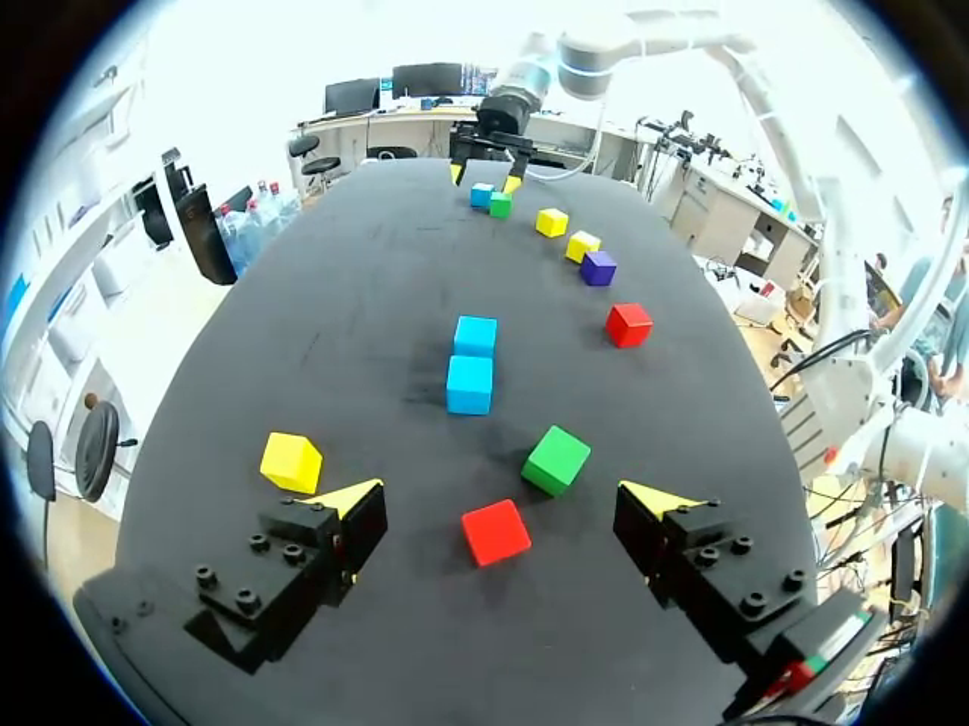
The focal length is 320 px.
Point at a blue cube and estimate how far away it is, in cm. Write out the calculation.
Pixel: (470, 374)
Edge pixels: (467, 413), (471, 357)
Span in the image = sqrt((471 - 467)^2 + (413 - 357)^2) = 56 px
Real span ≈ 4.0 cm
Depth = focal length * real span / span in the image = 320 * 4.0 / 56 = 22.9 cm
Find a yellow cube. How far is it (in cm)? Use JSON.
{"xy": [291, 465], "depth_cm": 16.0}
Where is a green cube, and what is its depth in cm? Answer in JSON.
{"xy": [560, 454], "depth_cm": 18.6}
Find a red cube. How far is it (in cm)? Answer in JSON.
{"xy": [495, 533], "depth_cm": 15.3}
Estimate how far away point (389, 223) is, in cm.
40.8
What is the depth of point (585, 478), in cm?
20.8
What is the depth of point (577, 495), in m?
0.20
